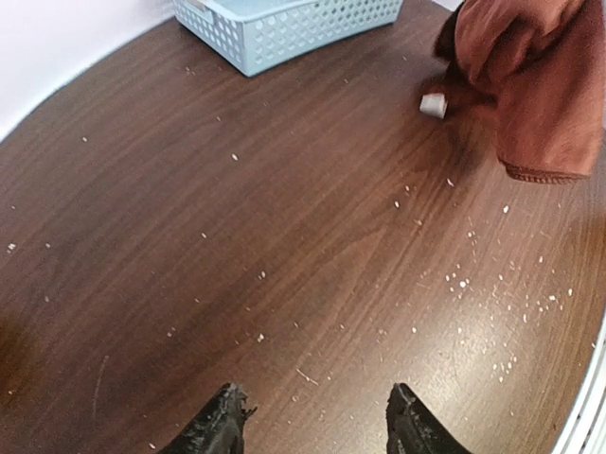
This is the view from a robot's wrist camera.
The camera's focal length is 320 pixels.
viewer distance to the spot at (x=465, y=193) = 28.7cm
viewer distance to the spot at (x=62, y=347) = 19.8cm
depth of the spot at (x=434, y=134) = 31.2cm
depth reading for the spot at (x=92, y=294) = 21.9cm
